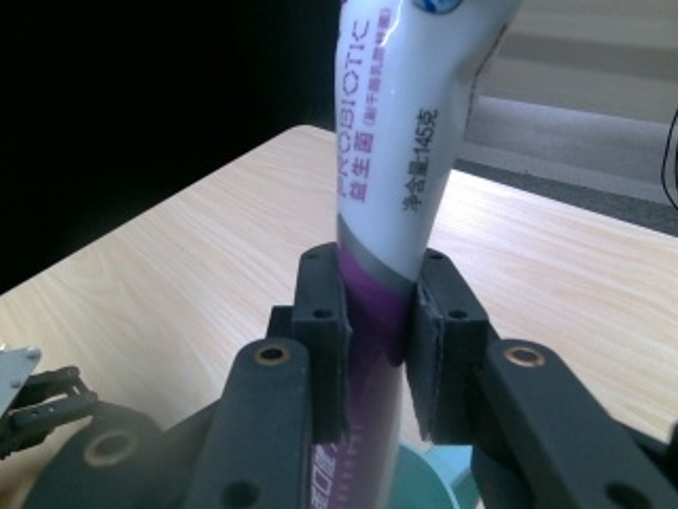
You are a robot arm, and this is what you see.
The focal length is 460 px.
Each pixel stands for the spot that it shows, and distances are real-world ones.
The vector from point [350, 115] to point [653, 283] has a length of 36.4 cm.
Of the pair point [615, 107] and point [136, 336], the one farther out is point [615, 107].
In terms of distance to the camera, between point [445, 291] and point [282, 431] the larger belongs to point [445, 291].
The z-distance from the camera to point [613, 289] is 35.3 cm.
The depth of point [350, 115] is 7.9 cm.
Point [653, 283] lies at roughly 35.2 cm from the camera.
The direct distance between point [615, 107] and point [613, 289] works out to 117.0 cm.
